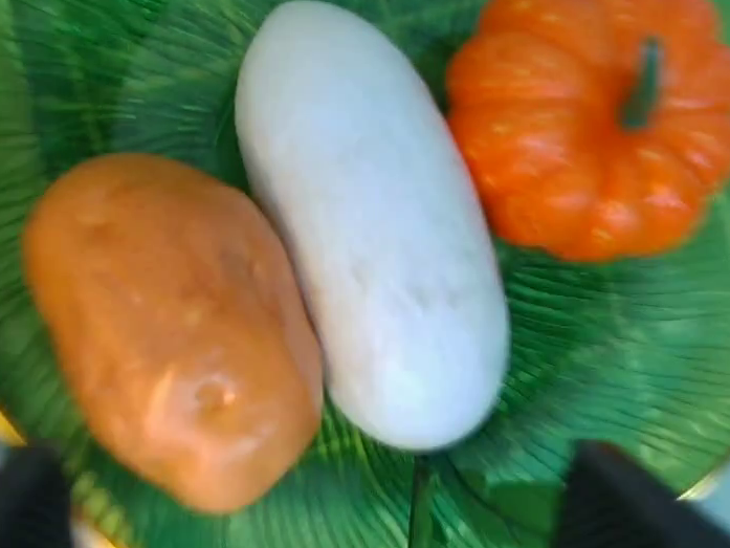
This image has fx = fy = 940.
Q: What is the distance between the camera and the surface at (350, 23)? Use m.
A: 0.276 meters
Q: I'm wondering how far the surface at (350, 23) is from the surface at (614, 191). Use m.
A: 0.090 meters
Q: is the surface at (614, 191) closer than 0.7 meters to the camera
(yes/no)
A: yes
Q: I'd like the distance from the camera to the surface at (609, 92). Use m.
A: 0.278 meters
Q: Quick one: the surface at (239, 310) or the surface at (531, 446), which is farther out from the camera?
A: the surface at (531, 446)
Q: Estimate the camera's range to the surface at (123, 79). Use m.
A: 0.285 meters
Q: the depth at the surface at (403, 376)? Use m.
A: 0.253 meters
